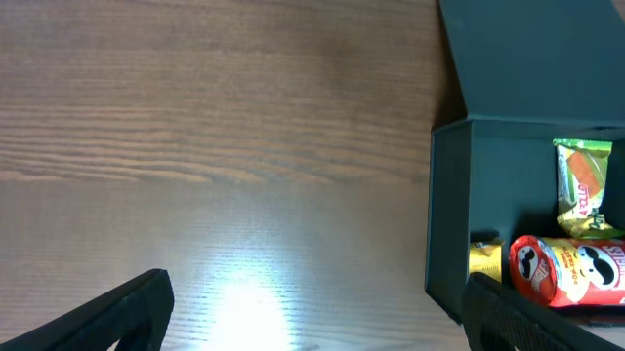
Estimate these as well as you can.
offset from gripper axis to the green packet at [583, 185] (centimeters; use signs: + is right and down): (28, 8)
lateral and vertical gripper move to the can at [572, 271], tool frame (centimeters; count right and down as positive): (24, 13)
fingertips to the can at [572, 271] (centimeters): 31
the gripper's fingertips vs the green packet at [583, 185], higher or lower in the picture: lower
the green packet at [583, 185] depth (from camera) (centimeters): 33
